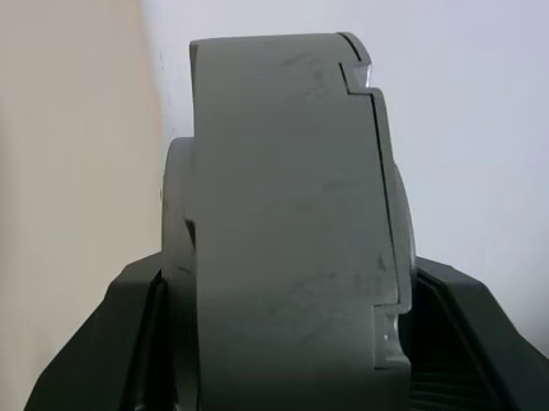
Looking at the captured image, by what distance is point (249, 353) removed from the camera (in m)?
0.07

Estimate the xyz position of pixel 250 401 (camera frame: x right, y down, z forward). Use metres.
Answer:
(-0.003, 0.028, 0.069)

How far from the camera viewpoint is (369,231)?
7.5 centimetres

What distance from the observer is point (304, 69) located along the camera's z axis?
0.301 feet

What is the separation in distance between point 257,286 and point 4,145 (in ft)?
0.54

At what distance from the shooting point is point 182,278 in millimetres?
80

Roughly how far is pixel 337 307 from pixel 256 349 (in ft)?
0.04

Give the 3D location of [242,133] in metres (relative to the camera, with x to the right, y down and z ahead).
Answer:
(-0.005, -0.011, 0.082)

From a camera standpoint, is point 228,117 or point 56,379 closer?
point 56,379

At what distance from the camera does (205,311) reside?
0.226 ft

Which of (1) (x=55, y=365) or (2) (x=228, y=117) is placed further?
(2) (x=228, y=117)

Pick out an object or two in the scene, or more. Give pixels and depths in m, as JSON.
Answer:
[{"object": "lid", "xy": [286, 289], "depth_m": 0.070}]

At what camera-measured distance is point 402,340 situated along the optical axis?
7.6cm

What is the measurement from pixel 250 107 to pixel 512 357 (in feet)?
0.18

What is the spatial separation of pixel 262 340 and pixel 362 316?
1.4cm

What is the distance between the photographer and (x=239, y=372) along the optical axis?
6.8 cm

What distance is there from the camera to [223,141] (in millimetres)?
81
